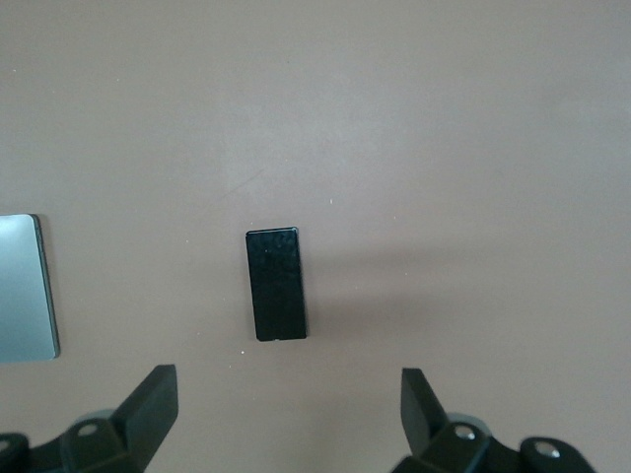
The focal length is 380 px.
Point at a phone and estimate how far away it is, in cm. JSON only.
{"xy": [272, 248], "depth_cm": 52.4}
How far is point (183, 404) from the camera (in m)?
0.56
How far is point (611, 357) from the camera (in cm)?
54.2
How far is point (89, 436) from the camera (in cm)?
10.3
